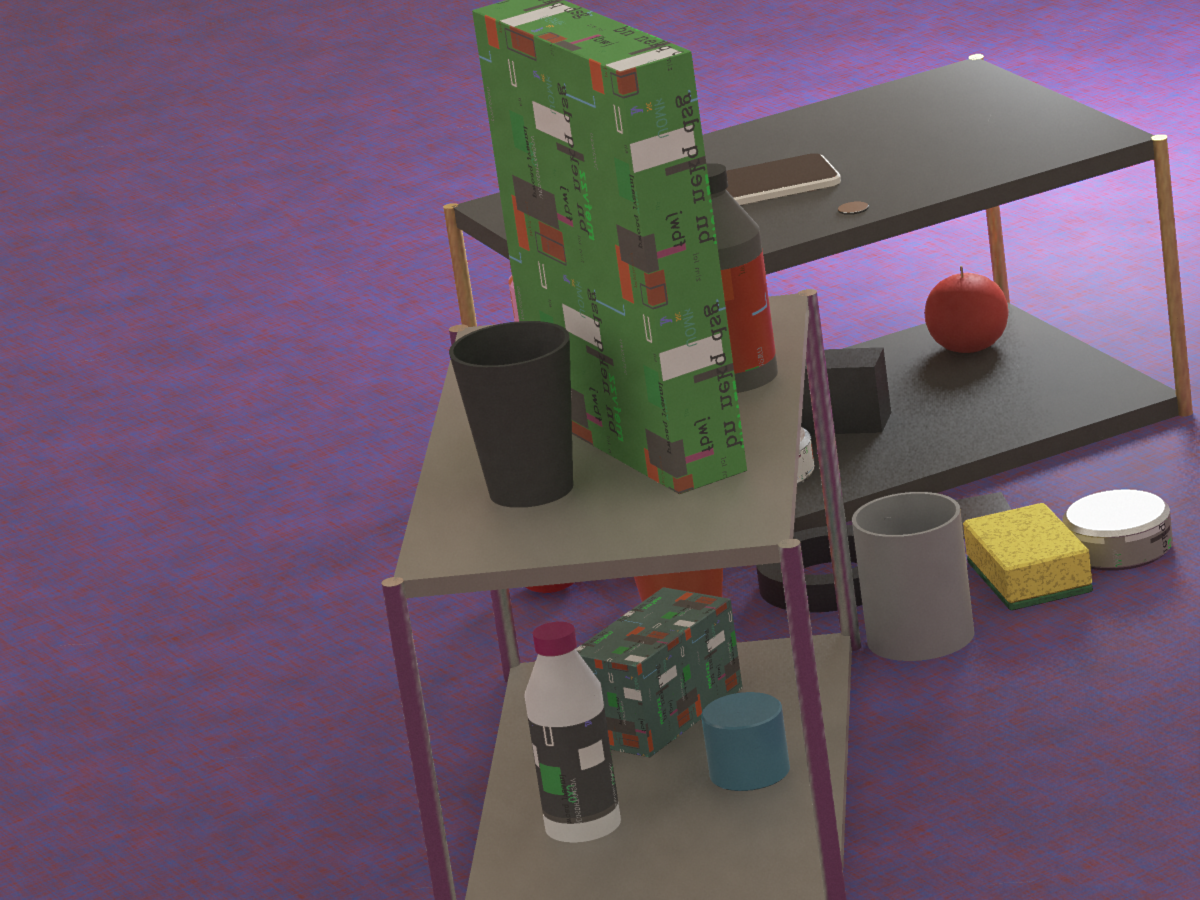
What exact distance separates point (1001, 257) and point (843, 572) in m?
0.683

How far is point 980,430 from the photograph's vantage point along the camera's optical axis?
3903 millimetres

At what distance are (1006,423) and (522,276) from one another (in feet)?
2.498

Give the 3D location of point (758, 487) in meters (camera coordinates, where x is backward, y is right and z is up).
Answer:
(-3.141, 0.107, -0.025)

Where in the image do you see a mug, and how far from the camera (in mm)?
(913,576), 3518 mm

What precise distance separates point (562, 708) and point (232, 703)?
1.486 feet

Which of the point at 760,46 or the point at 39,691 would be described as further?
the point at 760,46

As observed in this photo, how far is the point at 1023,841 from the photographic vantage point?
10.666 feet

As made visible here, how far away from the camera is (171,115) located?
16.665 ft

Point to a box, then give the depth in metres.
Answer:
(615,231), 3.111 metres

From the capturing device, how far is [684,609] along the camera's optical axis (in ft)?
11.400

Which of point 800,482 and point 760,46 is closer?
point 800,482

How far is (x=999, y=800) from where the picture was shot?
3.313 metres

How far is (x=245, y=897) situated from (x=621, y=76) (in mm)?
694

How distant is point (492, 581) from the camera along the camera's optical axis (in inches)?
120.97

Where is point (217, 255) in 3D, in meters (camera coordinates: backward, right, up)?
(-4.630, -0.382, 0.194)

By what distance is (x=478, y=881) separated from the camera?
327.8cm

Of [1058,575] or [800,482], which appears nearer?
[1058,575]

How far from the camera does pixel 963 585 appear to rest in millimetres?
3545
